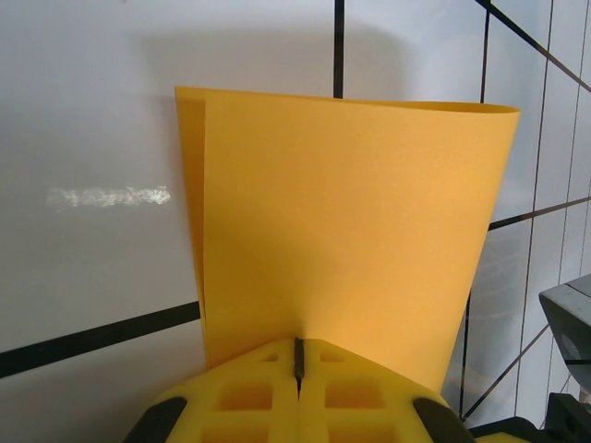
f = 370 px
Measure the straight-line distance from the spot at pixel (200,72) to the spot at pixel (277,98). I need it in millimetres. Roughly is fine. 16 millimeters
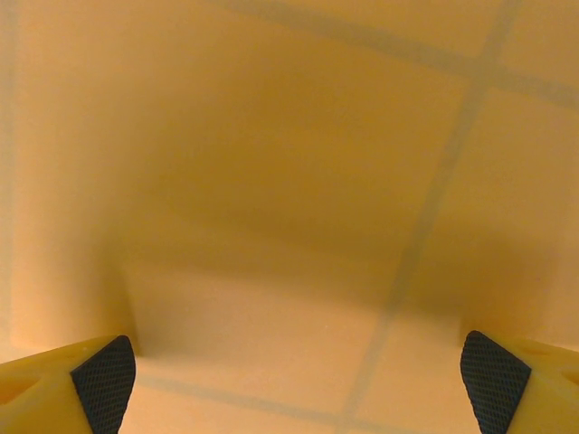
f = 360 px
Measure the straight-line distance from the spot at pixel (143,37) to the spot at pixel (270,70). I need it in millimetres. Roughly is fine. 28 millimeters
